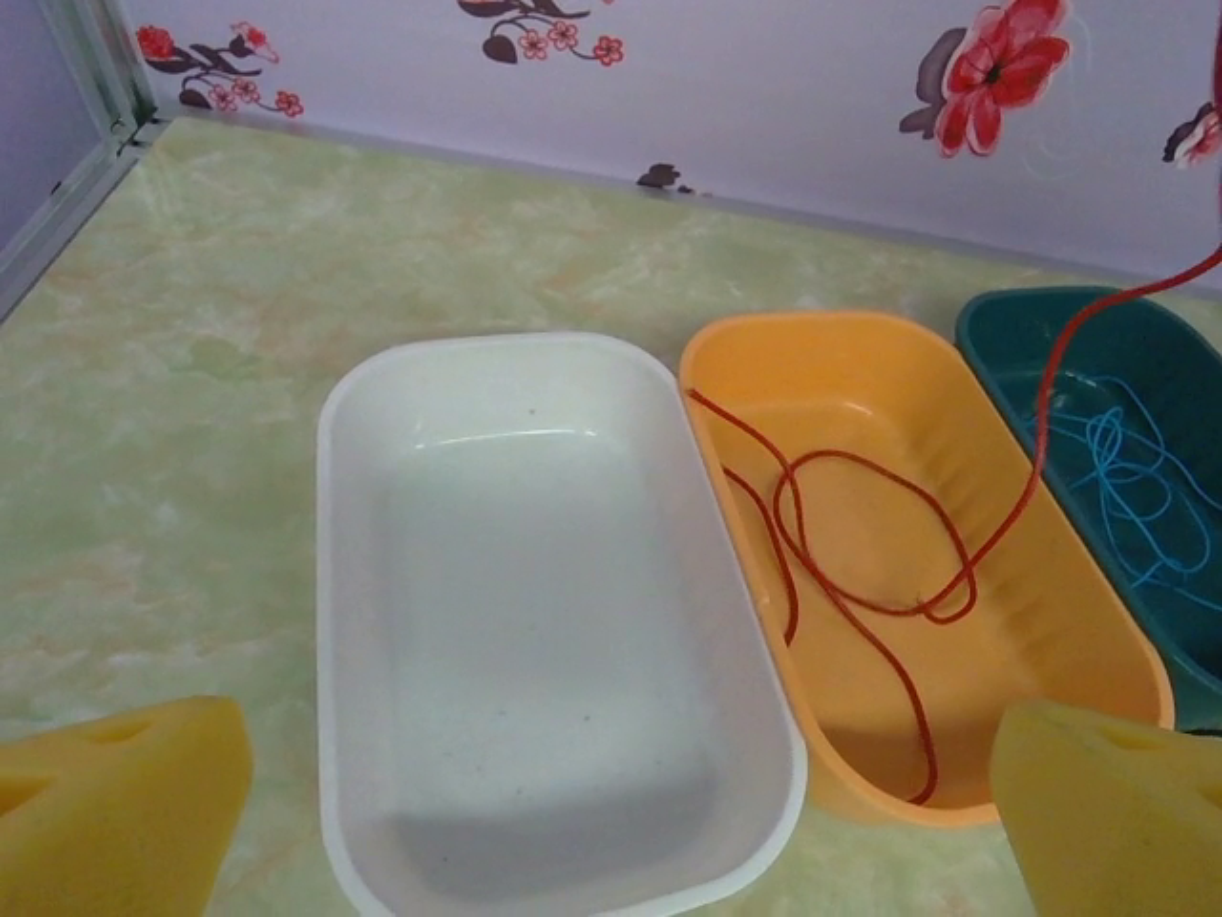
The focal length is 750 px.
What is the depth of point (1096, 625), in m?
0.322
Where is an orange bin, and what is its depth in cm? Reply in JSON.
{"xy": [867, 383], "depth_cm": 42.6}
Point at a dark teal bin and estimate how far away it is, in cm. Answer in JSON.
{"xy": [1135, 348], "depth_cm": 45.3}
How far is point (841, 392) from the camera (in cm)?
43.3
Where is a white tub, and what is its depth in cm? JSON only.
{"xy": [558, 734], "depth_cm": 31.4}
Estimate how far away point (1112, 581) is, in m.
0.319
